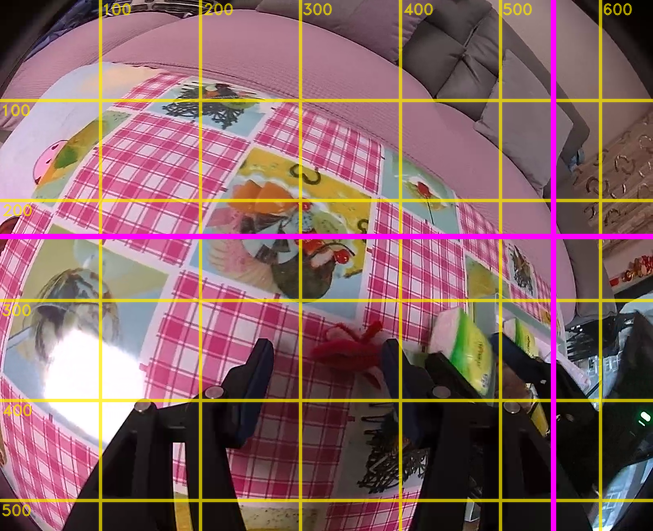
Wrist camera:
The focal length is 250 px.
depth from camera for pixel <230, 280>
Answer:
14.3 cm
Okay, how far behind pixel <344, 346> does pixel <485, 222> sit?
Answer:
16.0 cm
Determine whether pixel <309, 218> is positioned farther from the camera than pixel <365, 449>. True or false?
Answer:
True
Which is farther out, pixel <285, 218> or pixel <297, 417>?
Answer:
Pixel <285, 218>
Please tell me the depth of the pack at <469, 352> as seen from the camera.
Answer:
15.0 cm
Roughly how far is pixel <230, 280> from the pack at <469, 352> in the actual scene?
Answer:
16.6 cm
